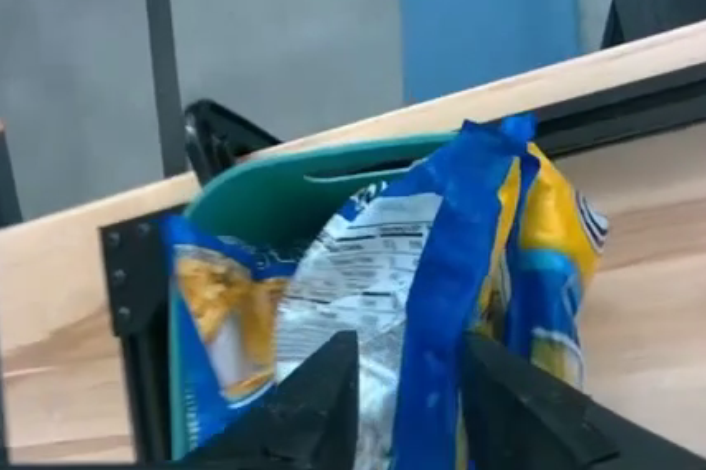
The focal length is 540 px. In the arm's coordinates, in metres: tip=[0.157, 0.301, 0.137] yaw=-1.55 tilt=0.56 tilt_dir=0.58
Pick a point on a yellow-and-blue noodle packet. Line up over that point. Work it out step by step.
Yellow-and-blue noodle packet: at (530, 264)
Where the gripper would land: (412, 353)
Offset right in the picture ~ 0.023 m
Offset up in the picture ~ 0.022 m
Picture right, in the arm's axes = (cos(yaw), sin(yaw)) = (cos(-1.55), sin(-1.55)) = (0.021, -1.000)
Picture up, in the arm's axes = (-sin(yaw), cos(yaw)) = (1.000, 0.021)
Move = offset right * picture right + offset up * picture up = 0.023 * (0.021, -1.000) + 0.022 * (1.000, 0.021) = (0.022, -0.023) m
Goal = tip + move = (0.157, 0.301) + (0.022, -0.023) = (0.179, 0.278) m
Distance to move = sqrt(0.022**2 + (-0.023)**2) = 0.032 m
Already lined up (within 0.02 m)? 0.032 >= 0.02, so no
